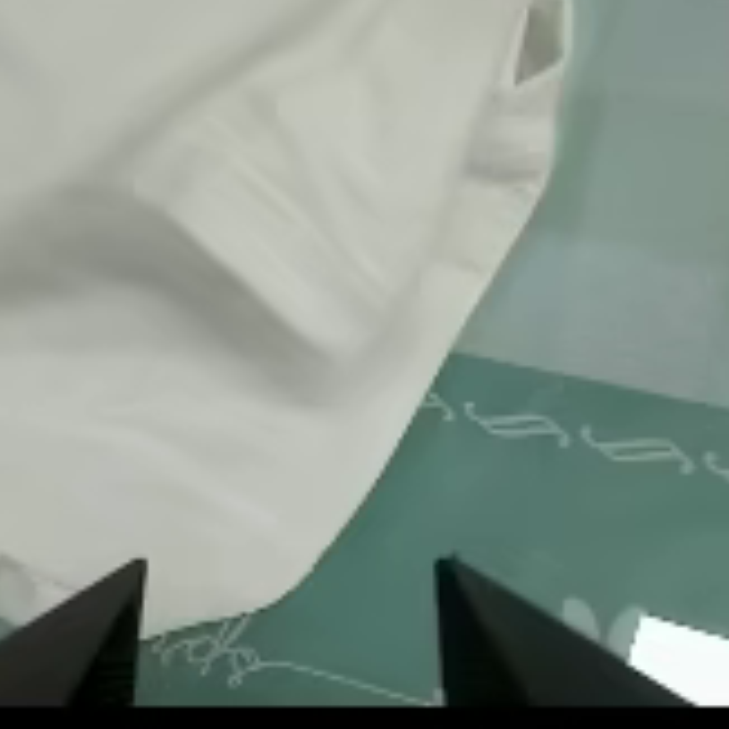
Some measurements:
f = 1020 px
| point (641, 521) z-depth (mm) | 329 |
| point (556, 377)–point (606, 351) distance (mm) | 17 |
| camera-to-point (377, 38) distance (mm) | 295 |
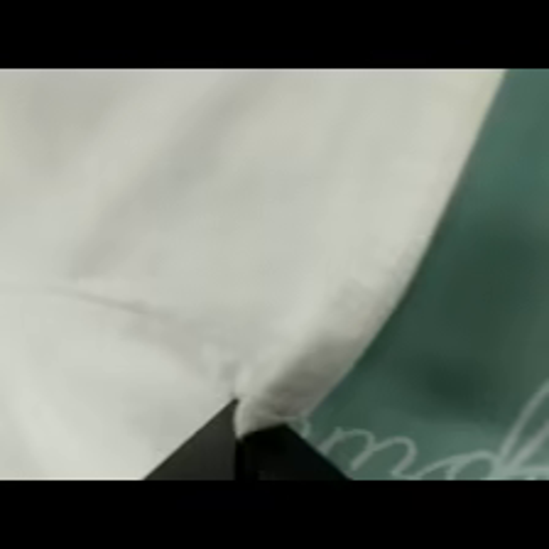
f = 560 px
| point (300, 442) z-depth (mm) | 155 |
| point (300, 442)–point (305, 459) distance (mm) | 12 |
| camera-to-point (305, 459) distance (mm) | 142 |
